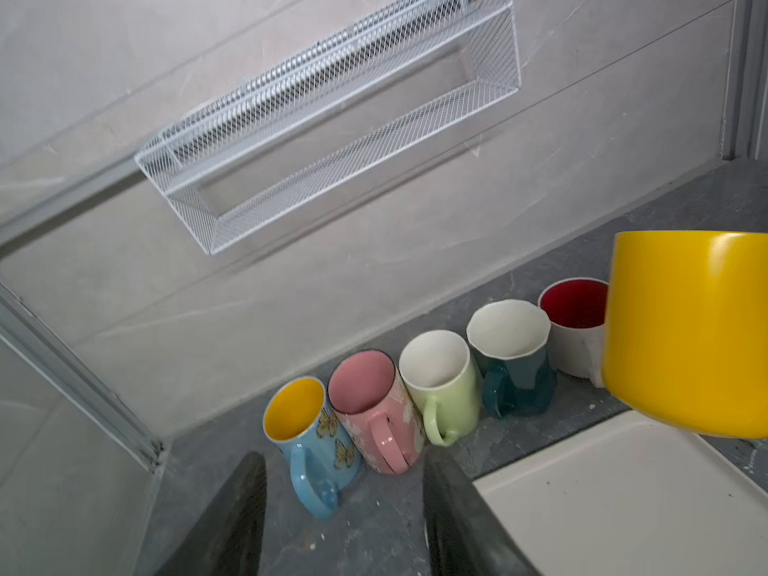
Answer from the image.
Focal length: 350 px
<question>If we keep only the pixel columns to the right of the yellow mug seen at (x=710, y=297)'s center, is the pale green mug seen at (x=437, y=370)'s center kept?
A: no
B: yes</question>
<answer>A: no</answer>
<question>Suppose the pale green mug seen at (x=437, y=370) gets towed away from the yellow mug seen at (x=710, y=297). Which side of the pale green mug seen at (x=437, y=370) is at the back, right or left?
A: left
B: right</question>
<answer>B: right</answer>
<question>To set a cup down as far from the dark teal mug seen at (x=511, y=326) as possible, which side of the image should it go on, right or left?
A: right
B: left</question>
<answer>B: left</answer>
<question>Switching sharp focus from the yellow mug seen at (x=710, y=297) to the pale green mug seen at (x=437, y=370), should the focus distance move nearer or farther?
A: nearer
B: farther</question>
<answer>B: farther</answer>
<question>Is a rightward sweep from the image centre the one that risks meeting the dark teal mug seen at (x=511, y=326)?
A: no
B: yes</question>
<answer>B: yes</answer>
